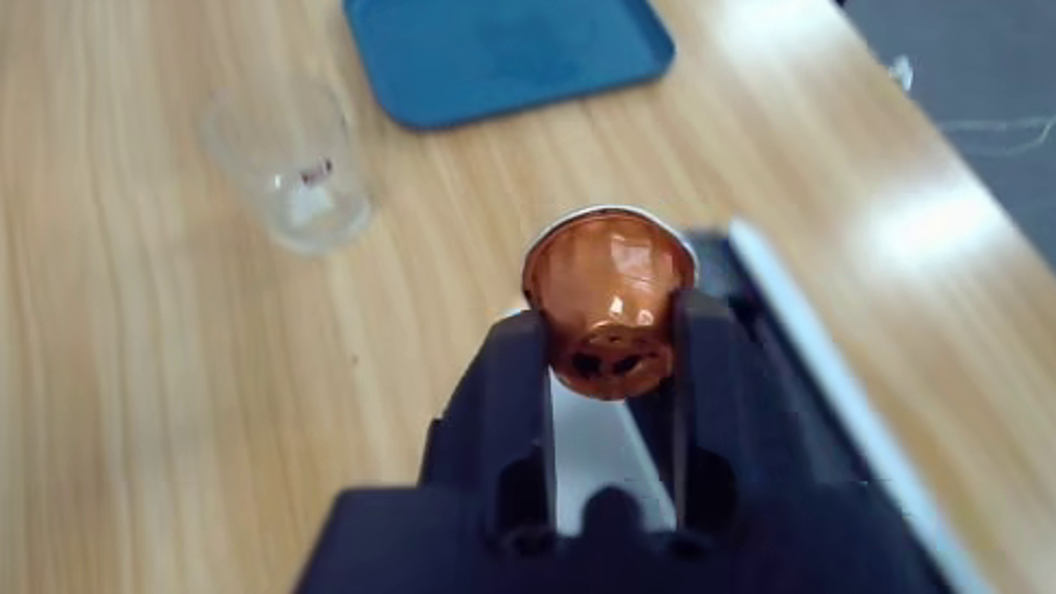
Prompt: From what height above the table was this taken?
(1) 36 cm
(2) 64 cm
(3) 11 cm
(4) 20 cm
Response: 1

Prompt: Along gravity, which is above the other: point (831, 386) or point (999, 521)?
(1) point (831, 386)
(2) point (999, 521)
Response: 1

